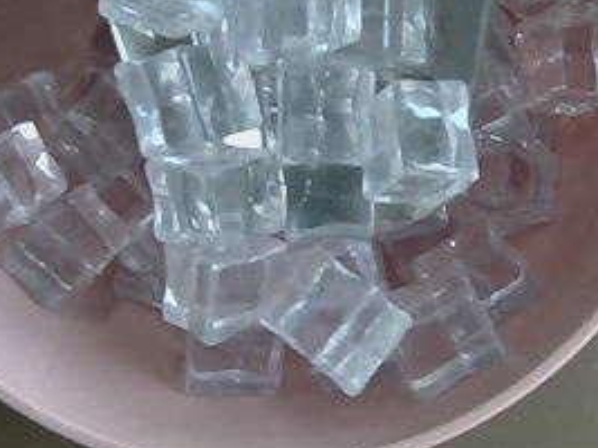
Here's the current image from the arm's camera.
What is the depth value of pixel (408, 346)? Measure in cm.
23.6 centimeters
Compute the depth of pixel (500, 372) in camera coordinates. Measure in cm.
23.0 centimeters
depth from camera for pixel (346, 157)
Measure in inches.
8.9 inches
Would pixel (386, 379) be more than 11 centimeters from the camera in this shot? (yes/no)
yes
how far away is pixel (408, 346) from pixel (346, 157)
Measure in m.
0.046 meters
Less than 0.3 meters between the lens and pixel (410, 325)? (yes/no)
yes
